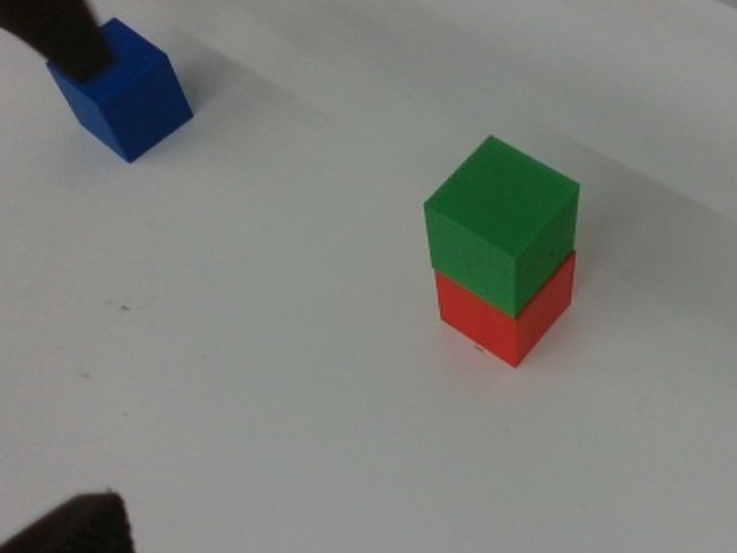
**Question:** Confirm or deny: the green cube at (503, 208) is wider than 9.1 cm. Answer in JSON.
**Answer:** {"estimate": false}

